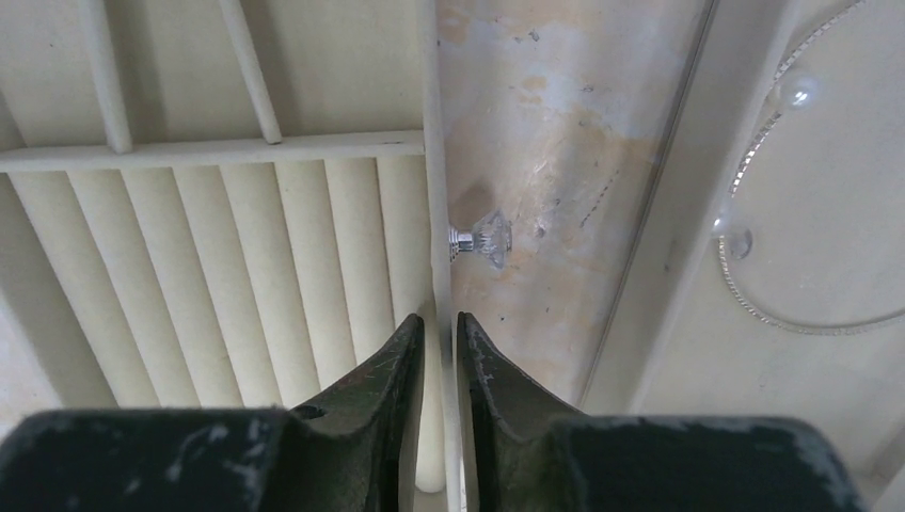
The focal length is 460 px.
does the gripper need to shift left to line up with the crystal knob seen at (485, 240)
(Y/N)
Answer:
N
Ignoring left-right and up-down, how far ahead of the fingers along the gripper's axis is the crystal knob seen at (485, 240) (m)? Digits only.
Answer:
0.025
